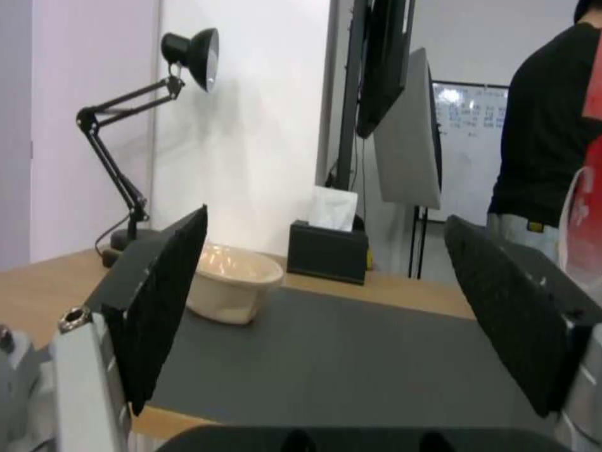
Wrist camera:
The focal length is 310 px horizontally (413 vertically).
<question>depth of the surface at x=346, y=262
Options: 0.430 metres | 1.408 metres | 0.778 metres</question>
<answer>0.778 metres</answer>
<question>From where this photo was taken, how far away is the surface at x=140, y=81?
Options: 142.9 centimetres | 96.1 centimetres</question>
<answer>96.1 centimetres</answer>
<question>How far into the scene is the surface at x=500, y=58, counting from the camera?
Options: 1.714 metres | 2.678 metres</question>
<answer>2.678 metres</answer>
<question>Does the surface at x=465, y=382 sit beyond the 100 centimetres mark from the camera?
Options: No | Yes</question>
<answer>No</answer>
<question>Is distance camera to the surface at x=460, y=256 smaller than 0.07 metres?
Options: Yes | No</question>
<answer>No</answer>
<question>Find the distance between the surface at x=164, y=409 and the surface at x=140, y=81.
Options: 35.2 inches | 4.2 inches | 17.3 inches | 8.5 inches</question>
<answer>35.2 inches</answer>
